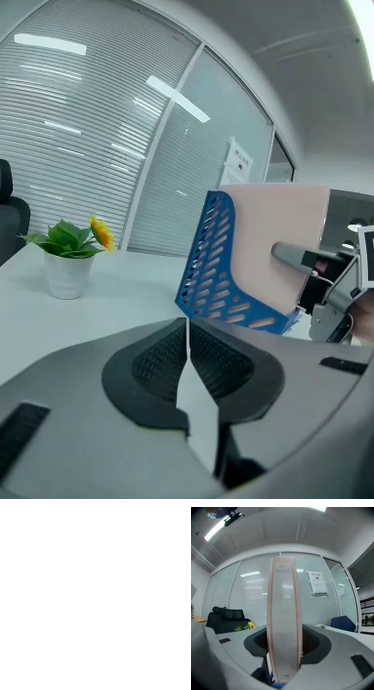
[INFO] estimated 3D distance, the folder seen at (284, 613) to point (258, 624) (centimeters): 83.3
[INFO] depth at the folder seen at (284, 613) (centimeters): 7.7
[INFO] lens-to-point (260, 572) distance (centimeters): 94.8
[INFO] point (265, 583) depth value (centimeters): 88.3
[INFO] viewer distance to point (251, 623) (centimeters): 33.0
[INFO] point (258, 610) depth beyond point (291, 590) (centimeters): 69.4
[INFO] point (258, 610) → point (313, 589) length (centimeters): 93.5
